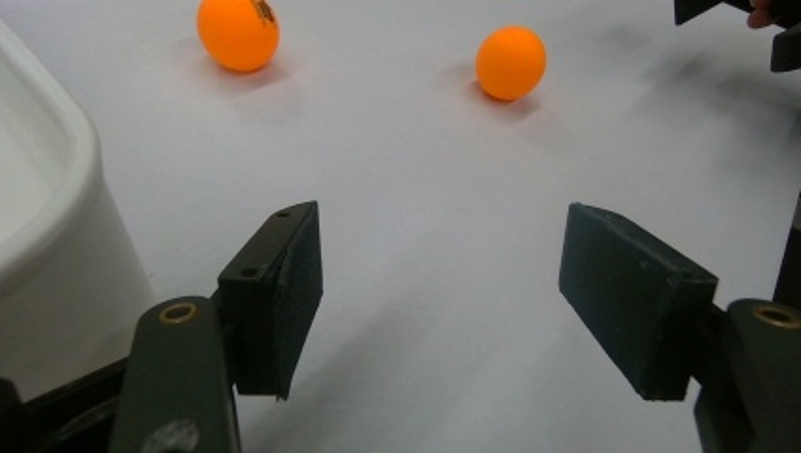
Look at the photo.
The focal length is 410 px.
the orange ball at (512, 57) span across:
3.8 cm
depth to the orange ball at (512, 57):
22.5 cm
